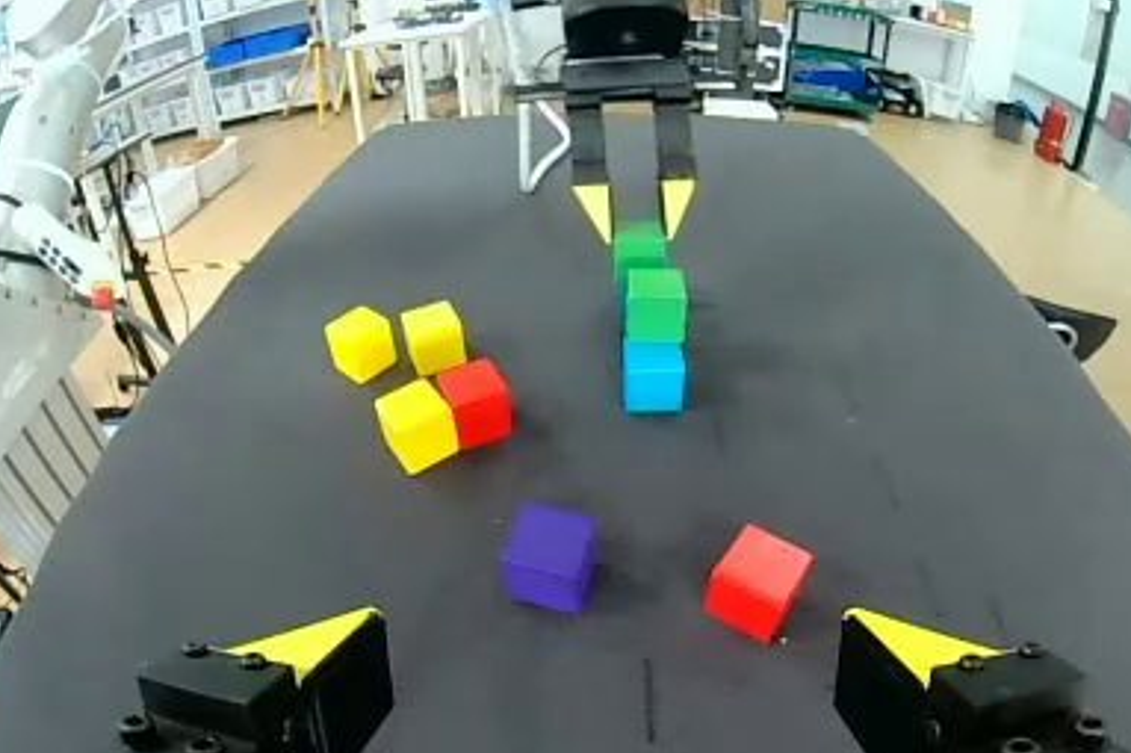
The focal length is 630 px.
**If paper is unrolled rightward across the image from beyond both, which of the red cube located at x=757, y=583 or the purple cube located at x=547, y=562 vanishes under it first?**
The purple cube.

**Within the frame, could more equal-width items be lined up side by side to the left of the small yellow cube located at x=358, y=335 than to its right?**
No.

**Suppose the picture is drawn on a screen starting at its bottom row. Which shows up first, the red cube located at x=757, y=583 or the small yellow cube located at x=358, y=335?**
The red cube.

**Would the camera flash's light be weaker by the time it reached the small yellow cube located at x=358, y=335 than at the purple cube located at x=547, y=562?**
Yes.

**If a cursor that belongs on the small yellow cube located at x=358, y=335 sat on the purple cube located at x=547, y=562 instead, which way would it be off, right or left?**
Right.

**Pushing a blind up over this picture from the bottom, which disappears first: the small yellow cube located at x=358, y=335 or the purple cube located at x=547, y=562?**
The purple cube.

